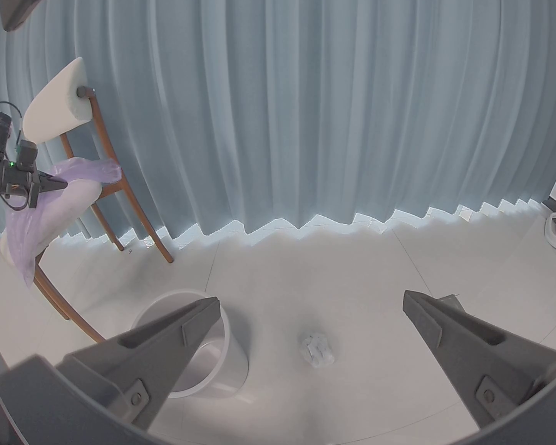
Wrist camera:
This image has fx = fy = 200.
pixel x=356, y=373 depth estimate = 426 millimeters
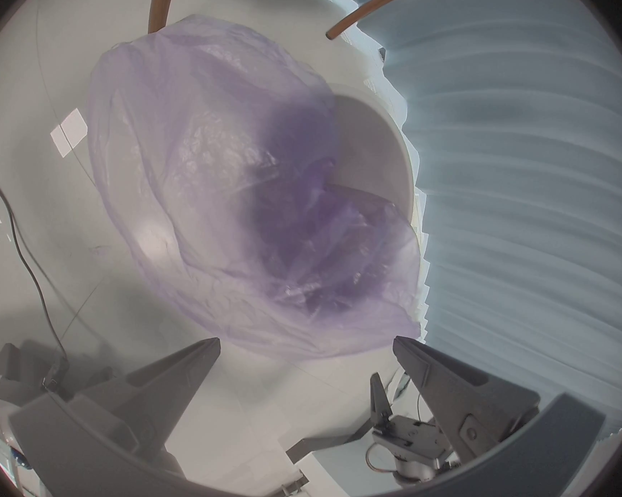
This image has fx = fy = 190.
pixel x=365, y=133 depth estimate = 188 millimeters
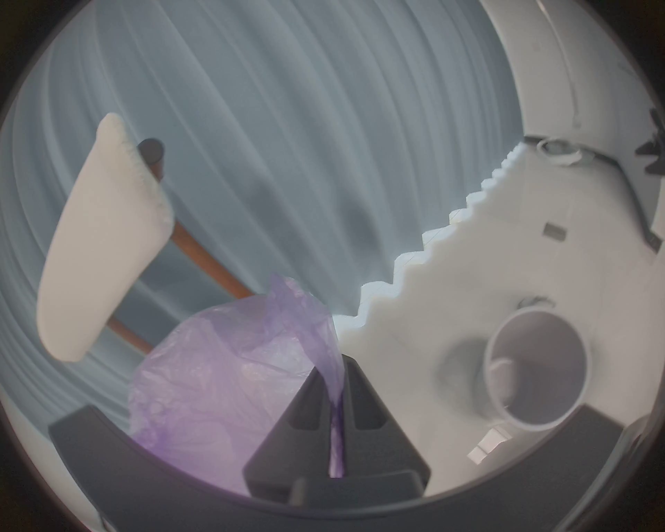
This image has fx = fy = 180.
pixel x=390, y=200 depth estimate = 627 millimeters
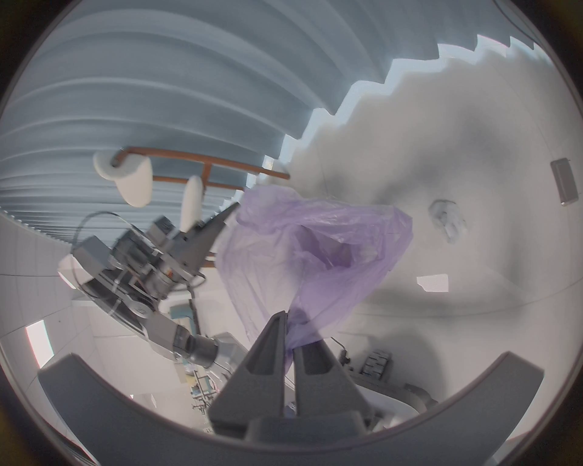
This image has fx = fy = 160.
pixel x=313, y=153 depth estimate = 640 millimeters
